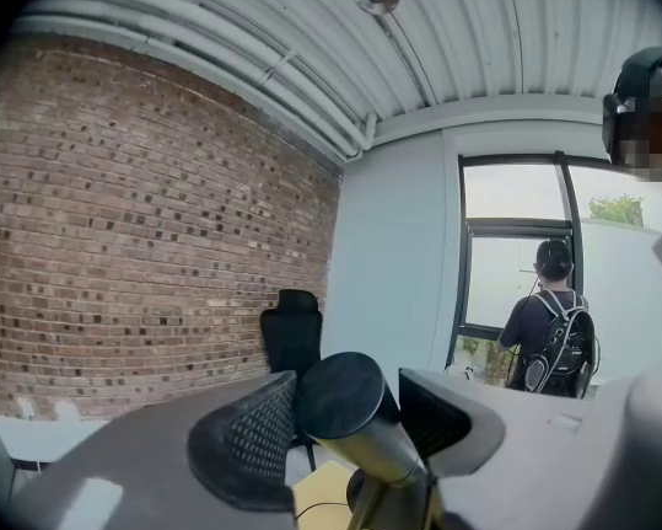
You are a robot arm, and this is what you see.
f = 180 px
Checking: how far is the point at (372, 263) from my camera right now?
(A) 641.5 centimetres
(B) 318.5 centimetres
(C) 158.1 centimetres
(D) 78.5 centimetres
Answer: (C)
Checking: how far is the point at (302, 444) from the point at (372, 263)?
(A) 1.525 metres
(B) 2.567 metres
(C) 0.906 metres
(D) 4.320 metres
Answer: (A)
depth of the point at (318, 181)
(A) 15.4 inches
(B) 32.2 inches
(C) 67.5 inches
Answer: (C)
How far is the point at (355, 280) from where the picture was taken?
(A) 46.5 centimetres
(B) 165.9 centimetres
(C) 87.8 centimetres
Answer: (B)
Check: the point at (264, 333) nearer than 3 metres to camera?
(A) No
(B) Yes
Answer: (B)
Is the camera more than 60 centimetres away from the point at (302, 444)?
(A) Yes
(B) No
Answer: (A)
